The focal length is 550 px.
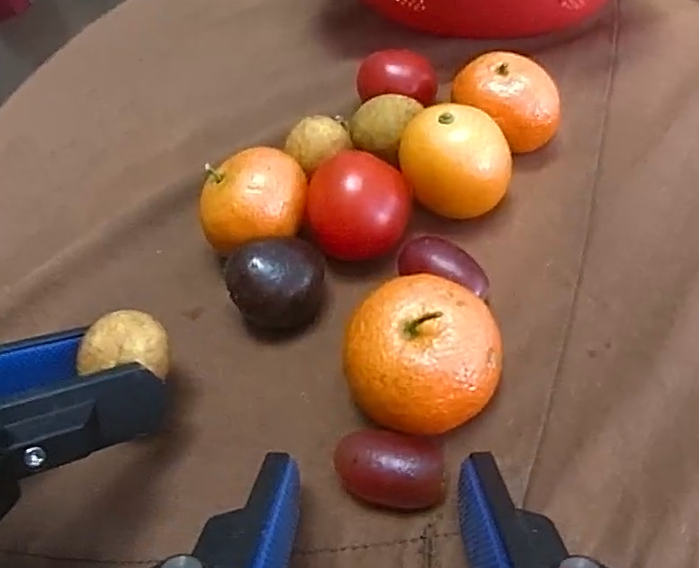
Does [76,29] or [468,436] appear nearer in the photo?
[468,436]

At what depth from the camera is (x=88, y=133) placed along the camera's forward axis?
0.872 feet

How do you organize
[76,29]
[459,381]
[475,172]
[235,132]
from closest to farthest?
[459,381] < [475,172] < [235,132] < [76,29]

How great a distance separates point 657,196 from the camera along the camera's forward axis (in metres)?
0.170

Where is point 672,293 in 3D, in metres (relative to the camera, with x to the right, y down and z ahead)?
(0.097, 0.001, 0.145)

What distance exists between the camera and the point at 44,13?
2.093 meters

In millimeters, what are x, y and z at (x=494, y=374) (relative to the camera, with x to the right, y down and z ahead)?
(34, 21, 125)

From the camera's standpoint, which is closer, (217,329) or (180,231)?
(217,329)

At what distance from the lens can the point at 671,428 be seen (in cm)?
12.1

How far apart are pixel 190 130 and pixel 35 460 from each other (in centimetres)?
17.8

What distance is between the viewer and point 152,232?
0.665 feet

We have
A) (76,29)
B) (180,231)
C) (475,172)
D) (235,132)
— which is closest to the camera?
(475,172)

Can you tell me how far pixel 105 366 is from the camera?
5.13 inches

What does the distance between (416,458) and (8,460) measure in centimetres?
9.1

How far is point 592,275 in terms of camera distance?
0.155 meters

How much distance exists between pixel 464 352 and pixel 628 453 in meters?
0.052

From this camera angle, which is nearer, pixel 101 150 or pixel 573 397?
pixel 573 397

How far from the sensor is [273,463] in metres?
0.112

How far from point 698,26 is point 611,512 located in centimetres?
27.6

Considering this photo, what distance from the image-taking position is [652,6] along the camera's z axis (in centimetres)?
25.8

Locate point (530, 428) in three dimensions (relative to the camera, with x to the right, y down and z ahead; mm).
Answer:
(46, 36, 130)

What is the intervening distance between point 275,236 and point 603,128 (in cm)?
13.5

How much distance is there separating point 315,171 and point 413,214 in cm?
3.6
